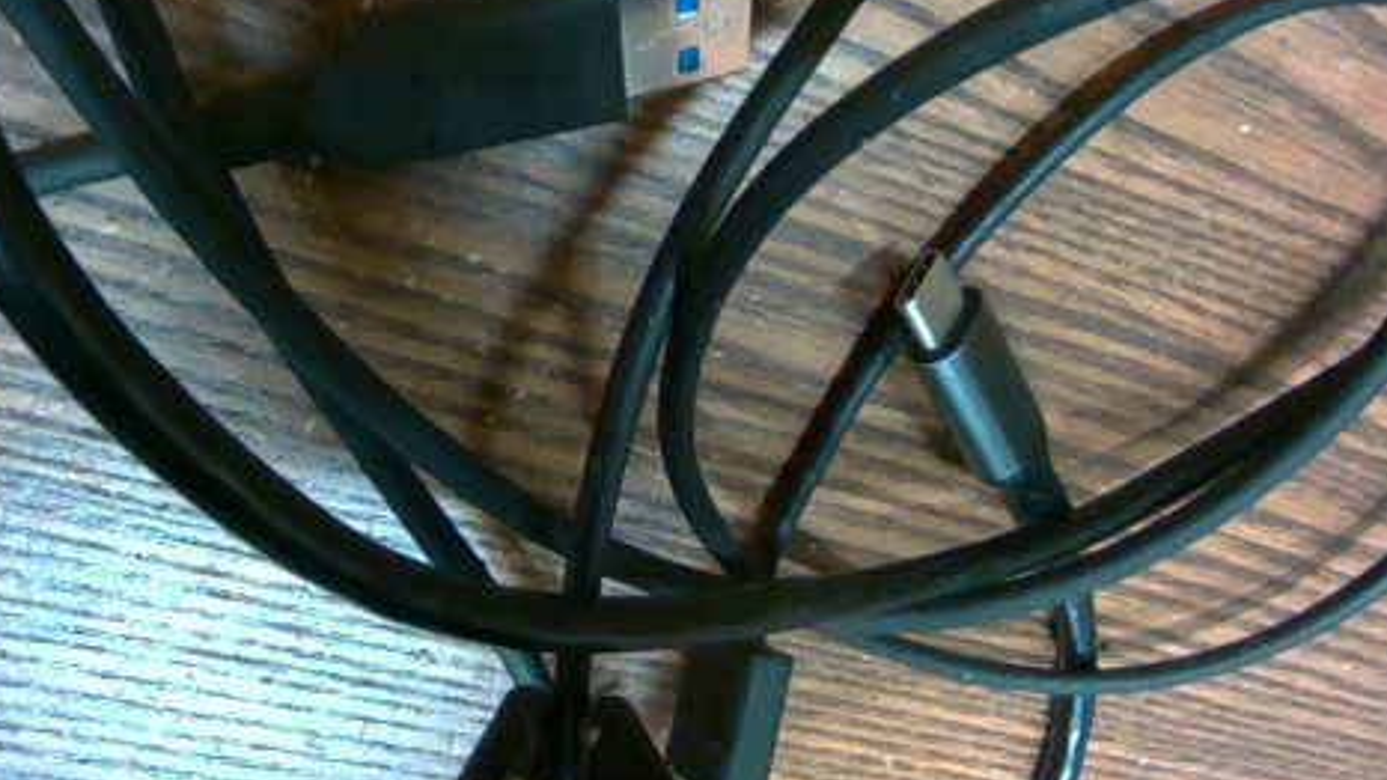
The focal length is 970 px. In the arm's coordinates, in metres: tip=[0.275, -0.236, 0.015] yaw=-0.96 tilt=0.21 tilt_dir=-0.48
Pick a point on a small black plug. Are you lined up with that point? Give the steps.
Small black plug: at (733, 718)
Where the gripper would land: (535, 601)
Gap right in the image ~ 0.020 m
Gap up in the image ~ -0.009 m
Image right, in the arm's axes = (cos(yaw), sin(yaw)) = (cos(-0.96), sin(-0.96)) = (0.574, -0.819)
Image up, in the arm's axes = (-sin(yaw), cos(yaw)) = (0.819, 0.574)
Move = gap right * image right + gap up * image up = 0.020 * (0.574, -0.819) + (-0.009) * (0.819, 0.574) = (0.004, -0.022) m
New position = tip + move = (0.275, -0.236) + (0.004, -0.022) = (0.279, -0.258) m
Length of the move = sqrt(0.004**2 + (-0.022)**2) = 0.022 m
Lined up (within 0.02 m)? 0.022 >= 0.02, so no
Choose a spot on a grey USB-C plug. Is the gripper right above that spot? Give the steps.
Grey USB-C plug: at (971, 373)
Where the gripper would land: (535, 601)
Gap right in the image ~ 0.045 m
Gap up in the image ~ 0.032 m
Image right, in the arm's axes = (cos(yaw), sin(yaw)) = (cos(-0.96), sin(-0.96)) = (0.574, -0.819)
Image up, in the arm's axes = (-sin(yaw), cos(yaw)) = (0.819, 0.574)
Move = gap right * image right + gap up * image up = 0.045 * (0.574, -0.819) + 0.032 * (0.819, 0.574) = (0.052, -0.018) m
New position = tip + move = (0.275, -0.236) + (0.052, -0.018) = (0.327, -0.254) m
Length of the move = sqrt(0.052**2 + (-0.018)**2) = 0.055 m
Lined up (within 0.02 m)? 0.055 >= 0.02, so no
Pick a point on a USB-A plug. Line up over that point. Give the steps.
USB-A plug: at (516, 43)
Where the gripper would land: (535, 601)
Gap right in the image ~ -0.004 m
Gap up in the image ~ 0.065 m
Image right, in the arm's axes = (cos(yaw), sin(yaw)) = (cos(-0.96), sin(-0.96)) = (0.574, -0.819)
Image up, in the arm's axes = (-sin(yaw), cos(yaw)) = (0.819, 0.574)
Move = gap right * image right + gap up * image up = -0.004 * (0.574, -0.819) + 0.065 * (0.819, 0.574) = (0.051, 0.041) m
New position = tip + move = (0.275, -0.236) + (0.051, 0.041) = (0.326, -0.195) m
Length of the move = sqrt(0.051**2 + 0.041**2) = 0.065 m
Lined up before the move (within 0.02 m)? 0.065 >= 0.02, so no
